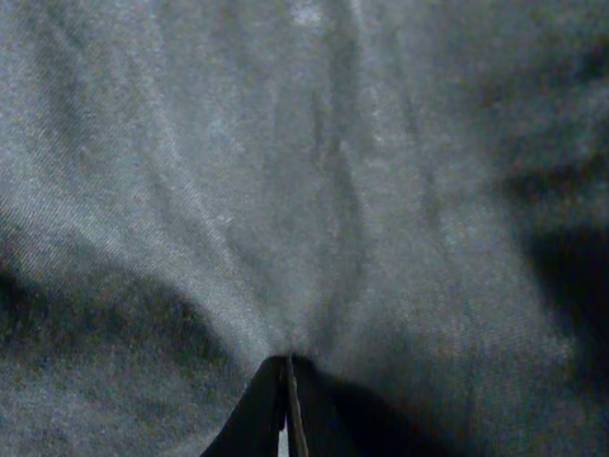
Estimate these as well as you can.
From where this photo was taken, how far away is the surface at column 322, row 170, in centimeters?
7.4cm
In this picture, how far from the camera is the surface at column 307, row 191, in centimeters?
7.6cm
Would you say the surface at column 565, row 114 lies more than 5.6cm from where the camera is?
yes
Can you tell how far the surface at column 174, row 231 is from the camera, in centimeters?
8.0cm
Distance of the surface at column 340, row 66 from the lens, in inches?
2.9in
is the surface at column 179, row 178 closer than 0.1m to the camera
yes
